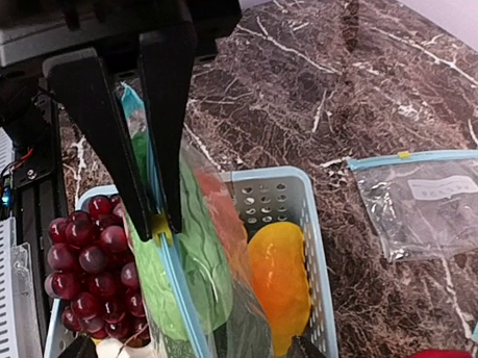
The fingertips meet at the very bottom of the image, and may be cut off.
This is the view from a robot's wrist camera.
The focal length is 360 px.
fingers to the narrow light blue zipper strip seen at (437, 155) forward along the gripper's axis	0.27 metres.
the narrow light blue zipper strip seen at (437, 155) horizontal offset from tool tip	Right by 0.29 metres.
